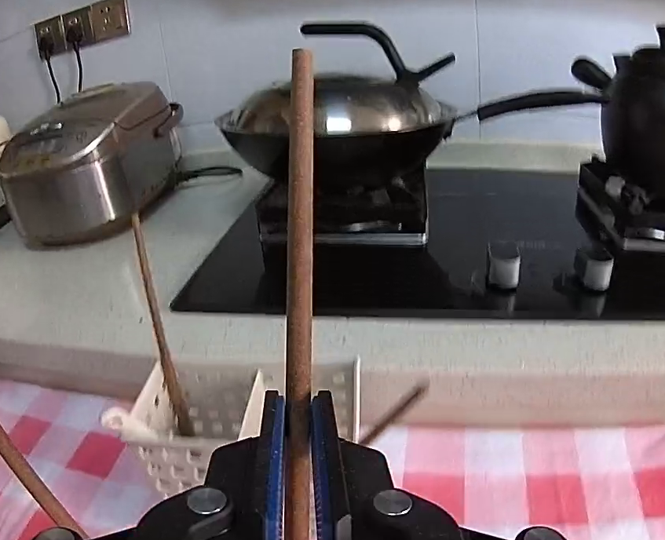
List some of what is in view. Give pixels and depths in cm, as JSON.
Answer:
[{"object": "white slotted utensil basket", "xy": [213, 407], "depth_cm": 35.5}]

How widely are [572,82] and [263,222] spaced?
64.4 cm

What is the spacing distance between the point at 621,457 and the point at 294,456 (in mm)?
415

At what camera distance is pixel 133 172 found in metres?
0.69

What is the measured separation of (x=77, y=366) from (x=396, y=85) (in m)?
0.49

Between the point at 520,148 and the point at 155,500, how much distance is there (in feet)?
2.70

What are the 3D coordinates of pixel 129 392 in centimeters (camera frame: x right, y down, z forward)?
(-22.5, 13.7, 49.5)

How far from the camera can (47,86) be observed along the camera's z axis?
0.94 metres

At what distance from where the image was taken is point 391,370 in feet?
1.29

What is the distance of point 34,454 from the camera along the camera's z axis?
43.1cm

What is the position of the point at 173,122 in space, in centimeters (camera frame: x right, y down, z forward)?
(-27.6, -26.3, 79.3)

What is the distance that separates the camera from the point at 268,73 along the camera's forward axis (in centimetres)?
87.6

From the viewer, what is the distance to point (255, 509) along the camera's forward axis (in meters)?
0.08

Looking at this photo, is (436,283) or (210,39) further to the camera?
(210,39)

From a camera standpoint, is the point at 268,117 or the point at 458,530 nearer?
the point at 458,530

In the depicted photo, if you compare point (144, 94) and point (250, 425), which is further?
point (144, 94)

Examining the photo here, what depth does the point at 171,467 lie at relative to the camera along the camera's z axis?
28.6 cm

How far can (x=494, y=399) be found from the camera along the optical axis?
390 millimetres
